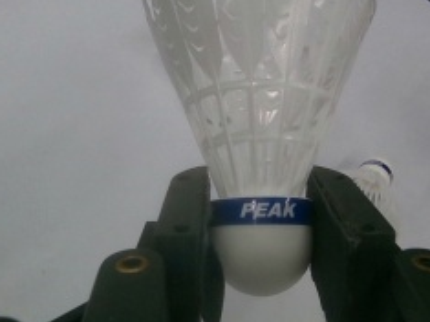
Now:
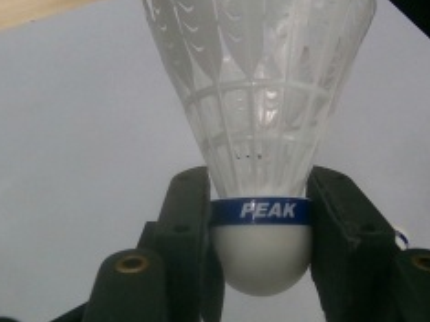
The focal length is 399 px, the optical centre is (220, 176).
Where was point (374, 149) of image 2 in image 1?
[348, 84]
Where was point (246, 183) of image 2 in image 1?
moved
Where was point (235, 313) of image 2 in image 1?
hidden
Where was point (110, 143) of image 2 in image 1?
[49, 79]
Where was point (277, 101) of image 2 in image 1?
moved
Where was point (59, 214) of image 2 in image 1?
out of view
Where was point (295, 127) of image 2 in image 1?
moved
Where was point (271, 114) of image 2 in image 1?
moved
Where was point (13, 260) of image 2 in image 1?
out of view
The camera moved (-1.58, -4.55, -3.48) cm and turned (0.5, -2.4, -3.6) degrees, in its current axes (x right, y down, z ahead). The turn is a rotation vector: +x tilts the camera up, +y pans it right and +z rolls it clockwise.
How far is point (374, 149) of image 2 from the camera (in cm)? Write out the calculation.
Match in image 1: (348, 84)
Lens distortion: small
Corrected for the turn = (348, 84) rotated by (-0.5, 2.4, 3.6) degrees = (372, 95)
Parallax in y = 95 - 149 = -54 px
Pixels from centre = 95 - 176 = -81 px
Depth = (focal length * move down - pixels from centre * move ahead) / parallax = (399 * (-4.55) - (-81) * (-3.48)) / (-54) = (-1815.45 - 281.88) / (-54) = -2097.33 / (-54) = 38.8 cm
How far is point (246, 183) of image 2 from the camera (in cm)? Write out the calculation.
Match in image 1: it moved, so can't triangulate
Depth ≈ 9.0 cm
